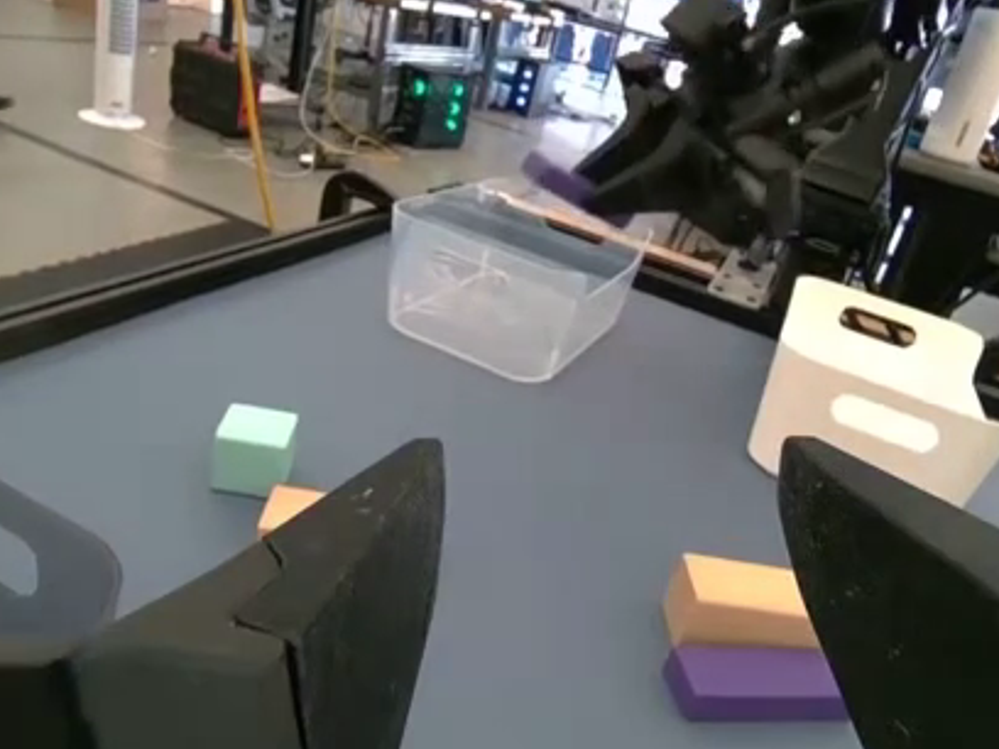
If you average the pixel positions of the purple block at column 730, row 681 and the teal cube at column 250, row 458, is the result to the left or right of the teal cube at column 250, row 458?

right

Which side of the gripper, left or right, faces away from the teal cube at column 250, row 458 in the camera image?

right

